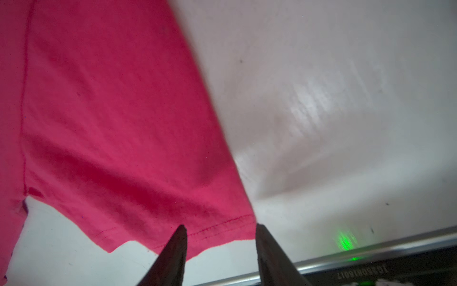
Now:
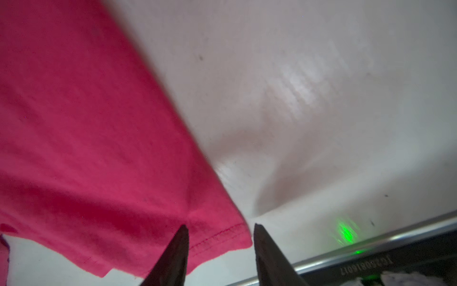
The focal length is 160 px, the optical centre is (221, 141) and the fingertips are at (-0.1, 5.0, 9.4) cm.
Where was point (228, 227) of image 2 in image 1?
[238, 216]
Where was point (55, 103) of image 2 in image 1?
[110, 83]
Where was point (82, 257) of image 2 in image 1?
[95, 230]
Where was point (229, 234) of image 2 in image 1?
[238, 223]
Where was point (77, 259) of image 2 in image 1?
[90, 231]
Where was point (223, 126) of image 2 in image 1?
[249, 121]
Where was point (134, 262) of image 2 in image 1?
[150, 235]
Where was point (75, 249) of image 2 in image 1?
[90, 221]
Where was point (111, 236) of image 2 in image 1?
[133, 208]
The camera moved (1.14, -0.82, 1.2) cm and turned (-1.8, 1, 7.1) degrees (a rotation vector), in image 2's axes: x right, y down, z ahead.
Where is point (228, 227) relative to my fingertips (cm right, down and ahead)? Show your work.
Match in image 1: (238, 216)
Lens distortion: small
Without the rotation = (238, 216) rotated by (1.8, -1, -7.1) degrees = (244, 207)
Disparity in y = 207 - 227 = -20 px
Pixels from centre = 207 - 141 = 66 px
Depth = (focal length · move down - pixels from centre · move ahead) / disparity = (160 · (-0.82) - 66 · 1.2) / (-20) = (-131.2 - 79.2) / (-20) = -210.4 / (-20) = 10.5 cm
Right of the camera ≈ 0.4 cm
Down from the camera ≈ 5.3 cm
From the fingertips = (right, down, depth) - fingertips = (0.4, 5.3, 10.5) - (-0.1, 5.0, 9.4) = (0.5, 0.3, 1.1) cm
Between the fingers? maybe
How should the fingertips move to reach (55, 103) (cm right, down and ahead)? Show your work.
Match in image 1: (110, 83)
Lens distortion: small
Without the rotation = (110, 83) rotated by (1.8, -1, -7.1) degrees = (98, 91)
Disparity in x = 98 - 55 = 43 px
Pixels from centre = 98 - 221 = -123 px
Depth = (focal length · move right - pixels from centre · move ahead) / disparity = (160 · 1.14 - (-123) · 1.2) / 43 = (182.4 - (-147.6)) / 43 = 330 / 43 = 7.7 cm
Right of the camera = (x - centre x) · depth / focal length = (55 - 221) · 7.7 / 160 = -8.0 cm
Down from the camera = (y - centre y) · depth / focal length = (103 - 141) · 7.7 / 160 = -1.8 cm
From the fingertips = (right, down, depth) - fingertips = (-8.0, -1.8, 7.7) - (-0.1, 5.0, 9.4) = (-7.9, -6.8, -1.7) cm
Between the fingers? no
